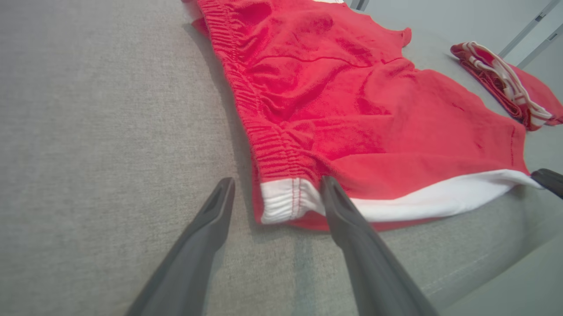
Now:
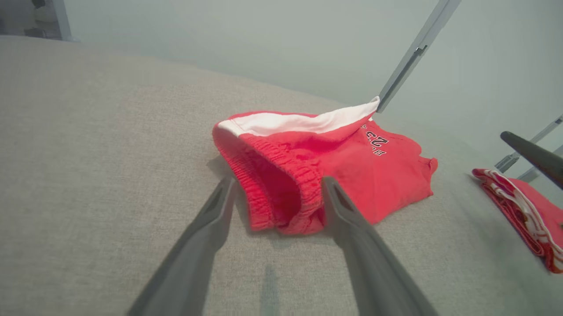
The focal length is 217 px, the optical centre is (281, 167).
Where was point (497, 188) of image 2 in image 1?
[475, 61]
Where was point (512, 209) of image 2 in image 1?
[491, 79]
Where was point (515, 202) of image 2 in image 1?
[493, 71]
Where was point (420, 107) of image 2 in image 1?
[398, 13]
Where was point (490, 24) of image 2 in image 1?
out of view
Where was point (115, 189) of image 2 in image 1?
[43, 54]
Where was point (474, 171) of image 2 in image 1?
[452, 48]
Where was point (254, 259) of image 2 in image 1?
[217, 106]
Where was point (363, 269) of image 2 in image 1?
on the gripper
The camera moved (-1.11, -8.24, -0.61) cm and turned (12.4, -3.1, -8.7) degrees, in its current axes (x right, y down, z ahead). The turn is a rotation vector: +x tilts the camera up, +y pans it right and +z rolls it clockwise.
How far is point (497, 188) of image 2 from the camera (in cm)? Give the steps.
Same point in image 1: (475, 61)
Lens distortion: too large to triangulate
Depth by eye ≈ 33.7 cm
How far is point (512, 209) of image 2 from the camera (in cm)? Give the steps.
Same point in image 1: (491, 79)
Lens distortion: too large to triangulate
Depth by eye ≈ 32.2 cm
